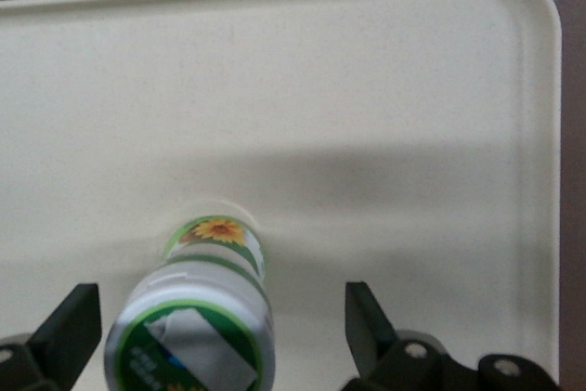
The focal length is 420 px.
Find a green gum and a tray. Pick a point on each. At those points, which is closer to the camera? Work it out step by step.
Green gum: pixel (197, 337), depth: about 12.7 cm
Tray: pixel (387, 99), depth: about 20.3 cm
Depths: 12.7 < 20.3
Answer: green gum
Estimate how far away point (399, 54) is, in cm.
20.1
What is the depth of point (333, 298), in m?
0.214
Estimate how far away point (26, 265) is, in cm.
21.5
